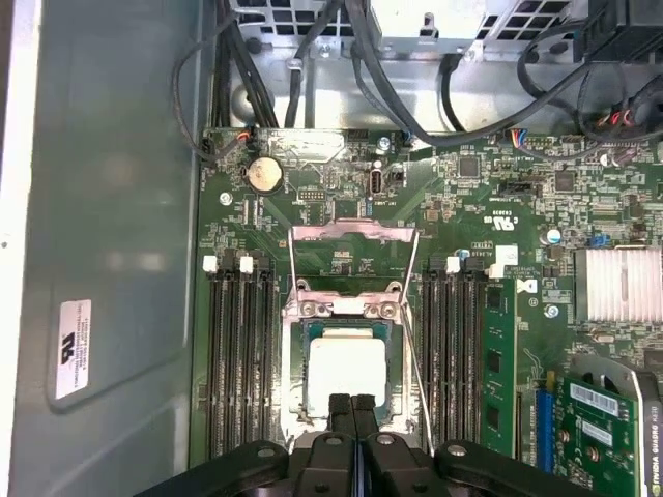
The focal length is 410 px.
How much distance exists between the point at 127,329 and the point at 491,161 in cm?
21.7

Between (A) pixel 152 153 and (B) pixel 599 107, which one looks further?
(B) pixel 599 107

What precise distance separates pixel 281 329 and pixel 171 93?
0.463 ft

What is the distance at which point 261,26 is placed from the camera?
25.1 cm

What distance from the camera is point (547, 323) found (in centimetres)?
24.2

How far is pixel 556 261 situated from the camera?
0.801ft

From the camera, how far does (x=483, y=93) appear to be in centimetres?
26.5

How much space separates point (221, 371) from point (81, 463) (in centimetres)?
10.3

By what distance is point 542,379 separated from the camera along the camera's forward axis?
0.787ft

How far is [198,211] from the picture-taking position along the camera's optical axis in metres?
0.248

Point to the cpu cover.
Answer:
(352, 231)

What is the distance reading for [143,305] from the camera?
0.603 ft

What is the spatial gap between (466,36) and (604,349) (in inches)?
7.67

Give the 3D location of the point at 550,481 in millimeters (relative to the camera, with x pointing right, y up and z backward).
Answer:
(49, -51, -90)

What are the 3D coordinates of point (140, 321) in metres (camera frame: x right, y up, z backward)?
(-0.083, -0.030, -0.181)

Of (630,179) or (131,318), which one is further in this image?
(630,179)

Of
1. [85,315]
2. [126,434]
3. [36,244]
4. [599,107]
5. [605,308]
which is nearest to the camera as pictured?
[36,244]

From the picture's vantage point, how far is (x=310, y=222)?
24.6cm
